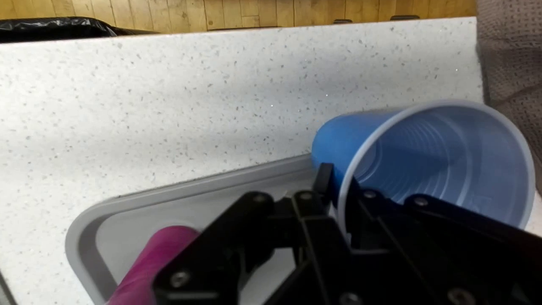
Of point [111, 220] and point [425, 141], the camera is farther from point [111, 220].
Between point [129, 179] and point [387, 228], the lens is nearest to point [387, 228].
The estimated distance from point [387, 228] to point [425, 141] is 10.4 centimetres.
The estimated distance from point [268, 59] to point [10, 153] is 23.2 centimetres.
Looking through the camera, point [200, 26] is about 104.3 centimetres away.
